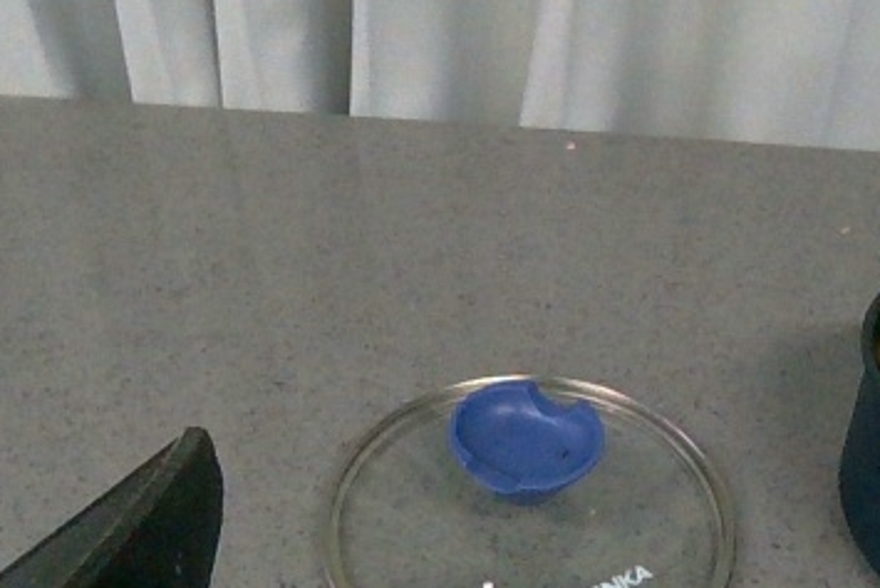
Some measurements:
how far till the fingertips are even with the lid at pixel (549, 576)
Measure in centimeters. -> 19.7
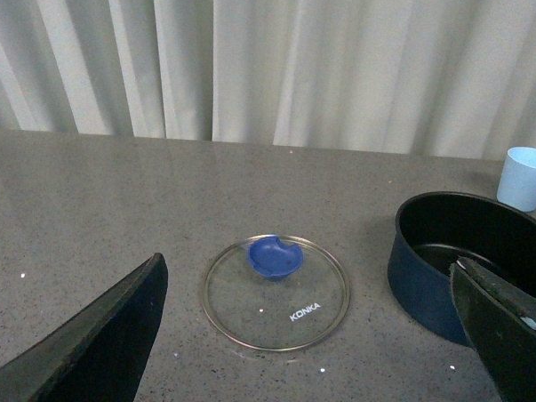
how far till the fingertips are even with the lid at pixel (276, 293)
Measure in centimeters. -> 21.5
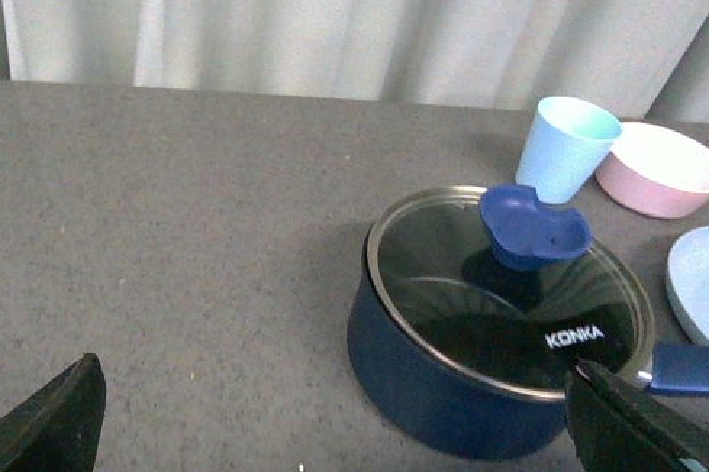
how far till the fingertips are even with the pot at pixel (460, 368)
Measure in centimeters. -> 14.9
